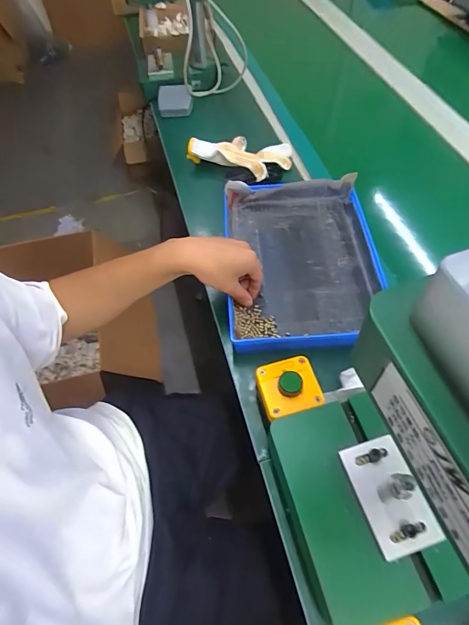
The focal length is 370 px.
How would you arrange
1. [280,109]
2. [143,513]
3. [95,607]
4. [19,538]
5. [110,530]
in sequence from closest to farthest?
[19,538], [95,607], [110,530], [143,513], [280,109]

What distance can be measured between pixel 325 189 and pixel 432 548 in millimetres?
556

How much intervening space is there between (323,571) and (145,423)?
1.200ft

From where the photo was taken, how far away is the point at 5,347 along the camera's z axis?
0.34 metres

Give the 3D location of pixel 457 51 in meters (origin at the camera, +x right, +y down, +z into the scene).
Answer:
(0.718, -0.841, 1.185)

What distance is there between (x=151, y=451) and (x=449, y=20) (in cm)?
154.4

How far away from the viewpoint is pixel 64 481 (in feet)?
1.27

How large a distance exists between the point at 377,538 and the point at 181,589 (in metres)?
0.29

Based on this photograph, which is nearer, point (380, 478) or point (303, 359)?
point (380, 478)

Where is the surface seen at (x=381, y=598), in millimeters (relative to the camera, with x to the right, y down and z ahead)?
(131, 253, 330)

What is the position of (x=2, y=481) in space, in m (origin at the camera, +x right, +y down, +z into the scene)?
(-0.177, 0.129, 0.287)

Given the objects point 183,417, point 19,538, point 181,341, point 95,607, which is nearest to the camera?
point 19,538

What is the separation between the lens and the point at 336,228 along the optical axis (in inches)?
26.04

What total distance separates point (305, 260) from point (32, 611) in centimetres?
53.3

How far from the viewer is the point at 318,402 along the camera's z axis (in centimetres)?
43.2

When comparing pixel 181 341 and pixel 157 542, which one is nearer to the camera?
pixel 157 542

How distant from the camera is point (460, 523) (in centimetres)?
13.2

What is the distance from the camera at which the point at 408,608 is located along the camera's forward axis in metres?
0.32

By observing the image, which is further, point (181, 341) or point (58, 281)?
point (181, 341)

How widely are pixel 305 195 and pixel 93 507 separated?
1.932 ft

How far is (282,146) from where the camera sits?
0.78 metres

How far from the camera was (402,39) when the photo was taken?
1330 millimetres

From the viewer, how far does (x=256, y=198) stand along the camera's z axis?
684 millimetres
